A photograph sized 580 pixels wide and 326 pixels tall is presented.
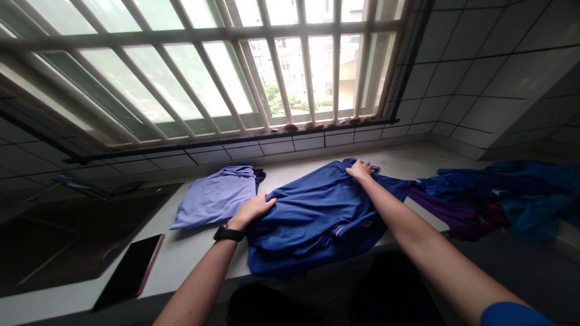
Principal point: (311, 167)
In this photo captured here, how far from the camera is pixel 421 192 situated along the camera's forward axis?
0.46 metres

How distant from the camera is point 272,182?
66.9cm

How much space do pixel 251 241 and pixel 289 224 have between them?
0.349ft

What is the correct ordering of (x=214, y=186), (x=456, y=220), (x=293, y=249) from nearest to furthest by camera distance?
(x=293, y=249) < (x=456, y=220) < (x=214, y=186)

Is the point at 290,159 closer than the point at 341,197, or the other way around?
the point at 341,197

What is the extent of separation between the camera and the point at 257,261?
0.32 metres

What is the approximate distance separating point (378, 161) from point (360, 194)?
0.29 m

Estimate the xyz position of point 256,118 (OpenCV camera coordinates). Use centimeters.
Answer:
(-21.8, -25.7, 56.4)

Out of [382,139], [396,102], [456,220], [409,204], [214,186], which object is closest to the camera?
[456,220]

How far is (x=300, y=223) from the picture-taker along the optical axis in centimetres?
38.9

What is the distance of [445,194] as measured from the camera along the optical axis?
1.402 ft

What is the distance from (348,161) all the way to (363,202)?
280mm

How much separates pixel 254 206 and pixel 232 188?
20.1cm

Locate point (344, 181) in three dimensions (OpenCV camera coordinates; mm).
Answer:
(124, 70, 534)

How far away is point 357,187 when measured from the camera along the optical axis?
1.672 feet

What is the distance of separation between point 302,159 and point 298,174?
4.21 inches

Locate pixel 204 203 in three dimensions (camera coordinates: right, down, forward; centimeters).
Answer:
(-34.4, 15.2, 45.8)

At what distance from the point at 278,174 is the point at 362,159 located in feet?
1.39

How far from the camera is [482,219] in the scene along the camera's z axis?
1.252 feet

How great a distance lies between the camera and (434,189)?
45.2 cm

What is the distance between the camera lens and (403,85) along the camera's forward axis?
553 millimetres

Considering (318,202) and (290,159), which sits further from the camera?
(290,159)
